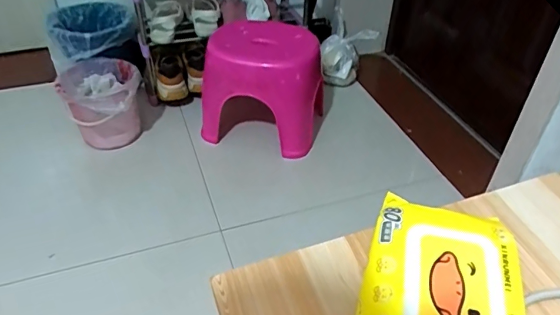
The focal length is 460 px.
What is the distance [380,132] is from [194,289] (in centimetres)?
83.1

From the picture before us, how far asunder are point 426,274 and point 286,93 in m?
0.895

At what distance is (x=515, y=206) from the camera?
0.427 metres

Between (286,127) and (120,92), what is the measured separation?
0.445 metres

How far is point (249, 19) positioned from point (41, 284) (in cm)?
84.5

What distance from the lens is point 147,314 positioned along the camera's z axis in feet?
3.465

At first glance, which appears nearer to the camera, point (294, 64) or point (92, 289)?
point (92, 289)

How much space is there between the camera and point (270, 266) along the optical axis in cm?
37.2

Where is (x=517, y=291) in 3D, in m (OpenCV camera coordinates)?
(0.157, 0.088, 0.302)

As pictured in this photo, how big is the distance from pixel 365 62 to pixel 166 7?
0.784 meters

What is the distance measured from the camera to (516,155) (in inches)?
37.45

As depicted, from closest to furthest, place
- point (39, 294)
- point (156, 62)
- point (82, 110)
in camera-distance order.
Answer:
point (39, 294) < point (82, 110) < point (156, 62)

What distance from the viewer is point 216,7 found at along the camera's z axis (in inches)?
53.33

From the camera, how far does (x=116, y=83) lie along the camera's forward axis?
1.217 m

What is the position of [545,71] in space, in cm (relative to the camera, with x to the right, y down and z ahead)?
(49.9, -16.2, 86.0)

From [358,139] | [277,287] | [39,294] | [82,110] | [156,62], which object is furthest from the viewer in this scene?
[358,139]

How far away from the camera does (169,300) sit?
3.451 ft

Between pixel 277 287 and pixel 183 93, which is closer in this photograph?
pixel 277 287

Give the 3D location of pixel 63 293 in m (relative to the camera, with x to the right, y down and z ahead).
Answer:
(-0.483, 0.304, 1.020)

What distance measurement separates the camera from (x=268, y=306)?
0.350 metres

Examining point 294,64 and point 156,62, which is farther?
point 156,62

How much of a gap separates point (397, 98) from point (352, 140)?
41.6 cm

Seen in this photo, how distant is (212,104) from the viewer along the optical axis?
1.205m
